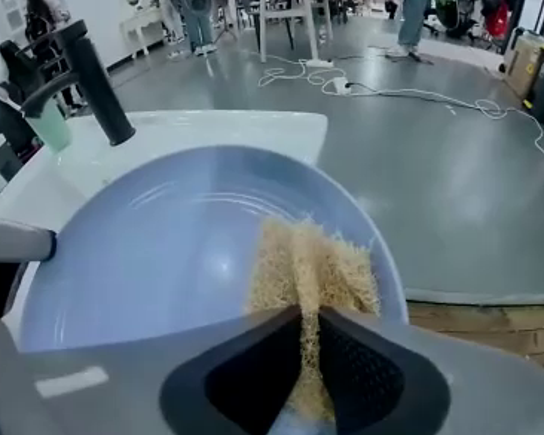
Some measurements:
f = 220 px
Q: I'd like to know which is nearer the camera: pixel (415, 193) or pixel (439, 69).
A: pixel (415, 193)
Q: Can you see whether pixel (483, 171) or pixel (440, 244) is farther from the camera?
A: pixel (483, 171)
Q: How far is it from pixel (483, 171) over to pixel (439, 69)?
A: 139.6 centimeters
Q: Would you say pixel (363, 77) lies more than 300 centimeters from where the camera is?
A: nope
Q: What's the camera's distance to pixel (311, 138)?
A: 22.4 centimeters
